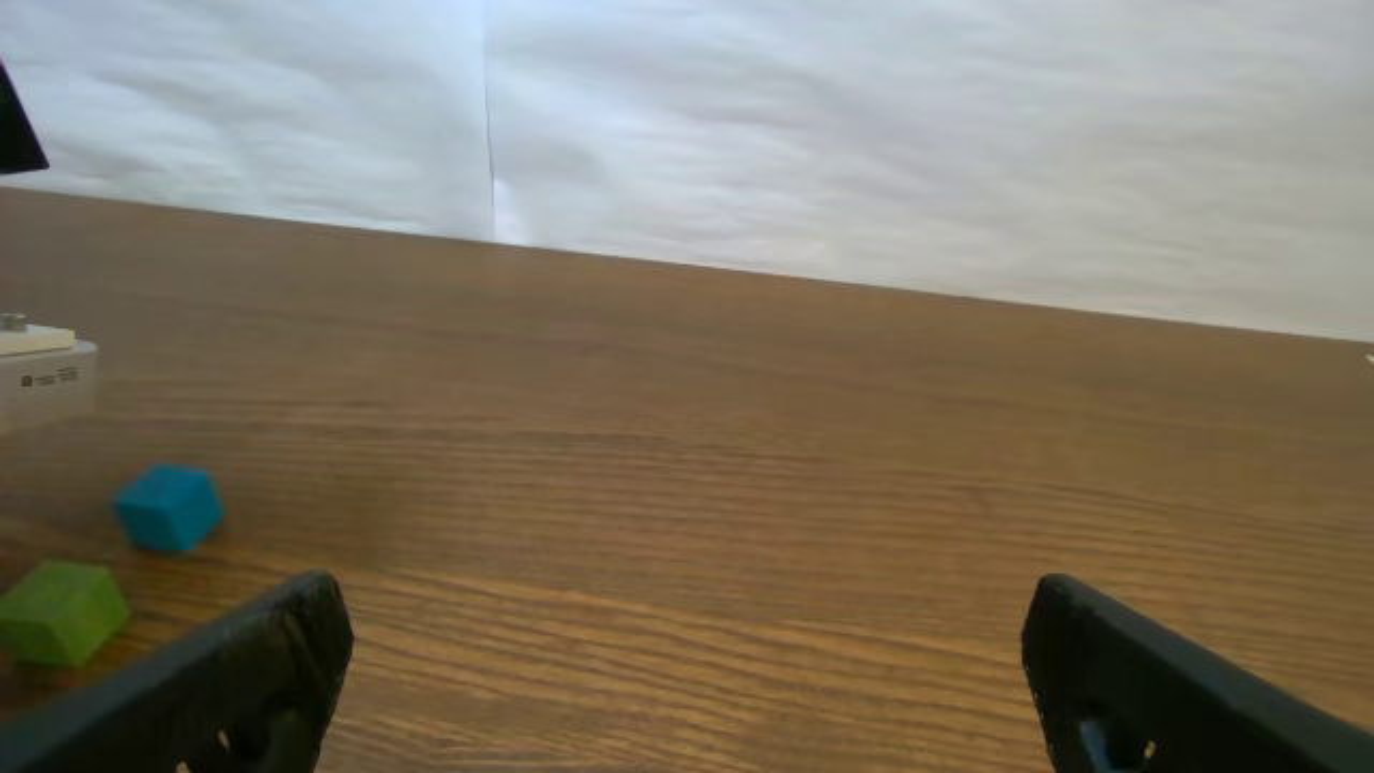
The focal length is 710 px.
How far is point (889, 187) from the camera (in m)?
0.58
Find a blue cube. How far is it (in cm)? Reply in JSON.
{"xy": [170, 509], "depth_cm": 30.6}
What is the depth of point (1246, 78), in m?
0.51
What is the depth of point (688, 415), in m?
0.44
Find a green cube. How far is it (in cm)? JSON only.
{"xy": [59, 613], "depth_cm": 25.3}
